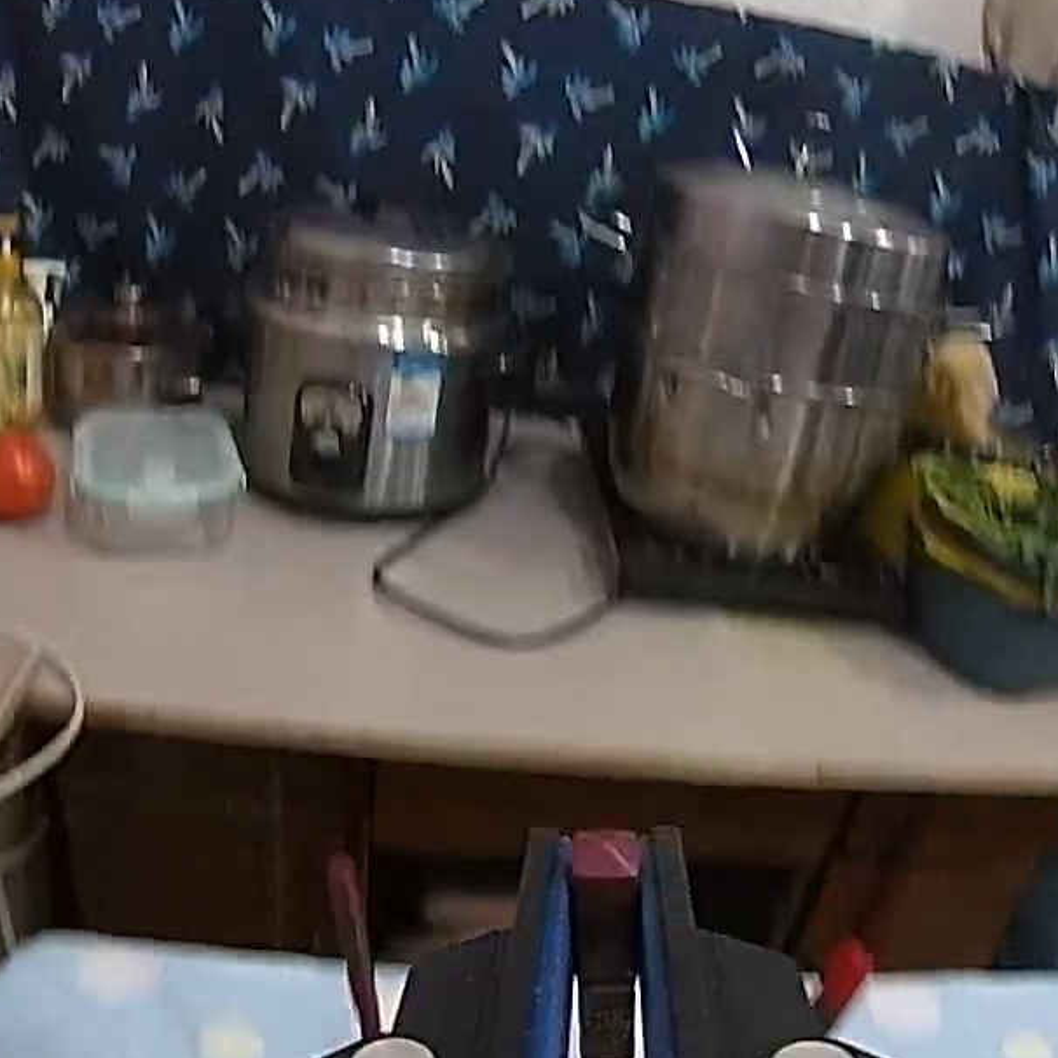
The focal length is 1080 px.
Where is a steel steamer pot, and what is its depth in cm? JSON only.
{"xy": [777, 372], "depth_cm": 86.0}
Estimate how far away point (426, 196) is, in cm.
111.1
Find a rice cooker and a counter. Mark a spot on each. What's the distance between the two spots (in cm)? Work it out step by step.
Rice cooker: at (367, 398), depth ≈ 89.9 cm
Counter: at (603, 669), depth ≈ 82.6 cm
Difference across the image ≈ 30.2 cm
Depth difference = 89.9 - 82.6 = 7.3 cm
Total distance = √(difference across the image² + depth difference²) = √(30.2² + 7.3²) = 31.1 cm
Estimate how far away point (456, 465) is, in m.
0.993
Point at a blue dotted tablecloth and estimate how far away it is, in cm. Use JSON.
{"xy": [184, 1053], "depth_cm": 47.8}
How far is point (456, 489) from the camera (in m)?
1.007
